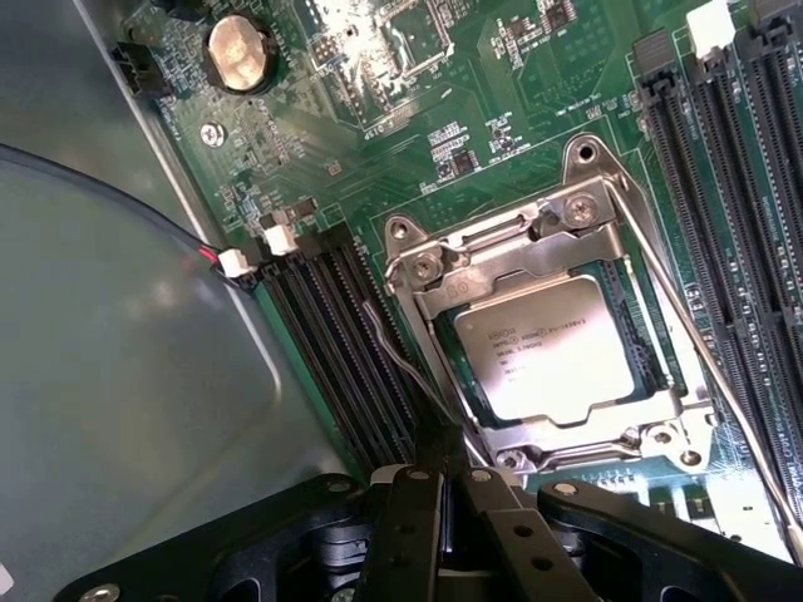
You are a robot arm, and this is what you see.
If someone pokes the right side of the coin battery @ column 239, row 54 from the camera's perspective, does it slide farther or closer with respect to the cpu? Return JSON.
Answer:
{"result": "farther"}
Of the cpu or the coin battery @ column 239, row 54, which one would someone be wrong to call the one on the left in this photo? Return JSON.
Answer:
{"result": "the cpu"}
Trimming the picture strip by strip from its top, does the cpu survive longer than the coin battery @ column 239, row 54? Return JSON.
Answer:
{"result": "yes"}
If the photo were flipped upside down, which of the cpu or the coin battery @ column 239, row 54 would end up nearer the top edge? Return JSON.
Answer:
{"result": "the cpu"}
